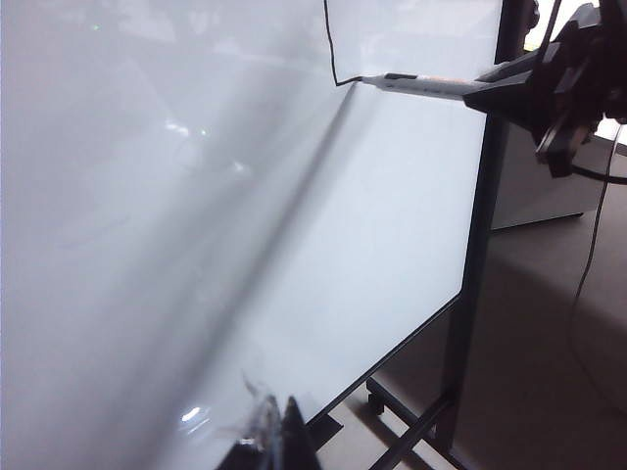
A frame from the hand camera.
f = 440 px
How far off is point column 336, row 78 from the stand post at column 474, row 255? roughly 17.6 inches
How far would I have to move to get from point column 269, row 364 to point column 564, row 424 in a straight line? 44.2 inches or so.
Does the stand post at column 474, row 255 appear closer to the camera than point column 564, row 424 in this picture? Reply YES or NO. YES
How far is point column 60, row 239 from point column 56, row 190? Straight line: 1.3 inches.
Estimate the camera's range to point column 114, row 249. Maybe 12.0 inches.
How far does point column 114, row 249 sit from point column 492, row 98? roughly 11.0 inches
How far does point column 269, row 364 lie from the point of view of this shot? It's roughly 18.9 inches from the lens.
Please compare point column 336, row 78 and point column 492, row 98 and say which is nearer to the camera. Should be point column 492, row 98.
